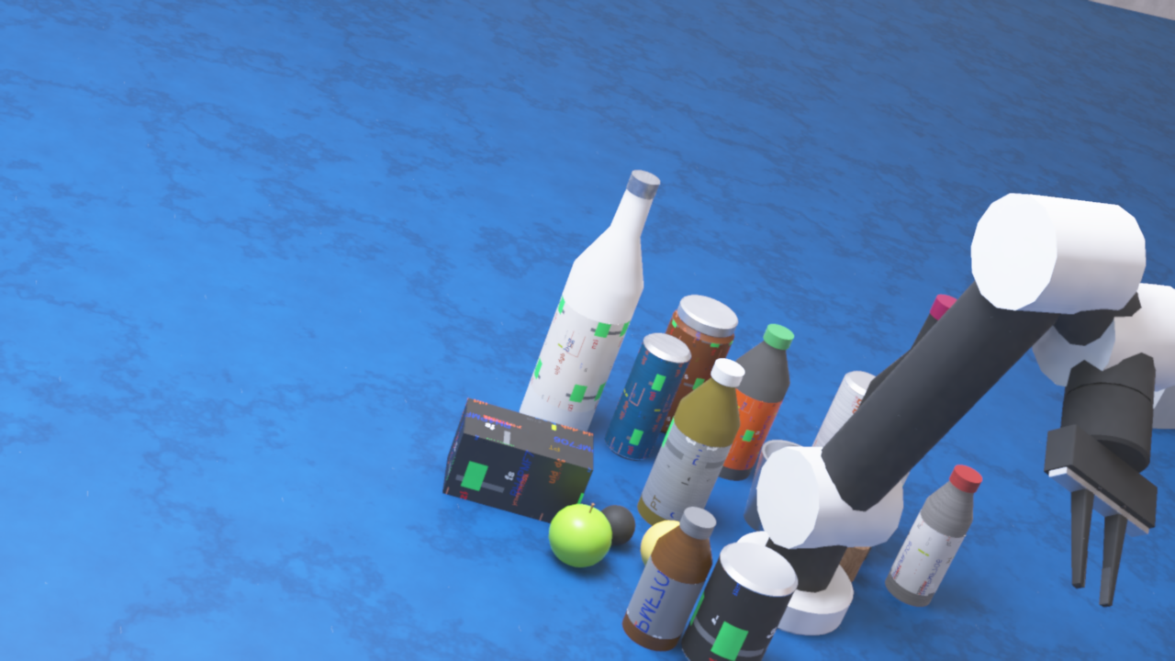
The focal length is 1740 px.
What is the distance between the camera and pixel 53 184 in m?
1.963

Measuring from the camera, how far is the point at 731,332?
1.883 m

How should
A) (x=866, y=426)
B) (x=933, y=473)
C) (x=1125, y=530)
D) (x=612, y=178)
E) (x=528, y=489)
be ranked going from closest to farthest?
1. (x=1125, y=530)
2. (x=866, y=426)
3. (x=528, y=489)
4. (x=933, y=473)
5. (x=612, y=178)

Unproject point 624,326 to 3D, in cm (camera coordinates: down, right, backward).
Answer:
(-0.4, 3.8, -179.4)

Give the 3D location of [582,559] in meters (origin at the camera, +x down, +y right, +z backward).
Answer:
(0.215, -0.005, -1.627)

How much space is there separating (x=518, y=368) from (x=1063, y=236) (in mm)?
741

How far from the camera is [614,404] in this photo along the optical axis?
6.402 feet

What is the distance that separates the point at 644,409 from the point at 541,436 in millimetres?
169

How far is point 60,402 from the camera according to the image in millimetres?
1608

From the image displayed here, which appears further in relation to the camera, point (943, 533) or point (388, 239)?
point (388, 239)

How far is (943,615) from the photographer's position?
5.887ft

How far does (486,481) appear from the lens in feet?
5.507

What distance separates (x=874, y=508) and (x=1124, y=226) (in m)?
0.374

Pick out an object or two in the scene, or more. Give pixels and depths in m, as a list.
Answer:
- ball (620, 523): 1.681 m

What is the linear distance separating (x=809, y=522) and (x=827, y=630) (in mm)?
135

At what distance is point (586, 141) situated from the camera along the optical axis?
8.608 ft

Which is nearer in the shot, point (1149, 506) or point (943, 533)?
point (1149, 506)

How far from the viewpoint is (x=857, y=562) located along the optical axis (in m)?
1.775
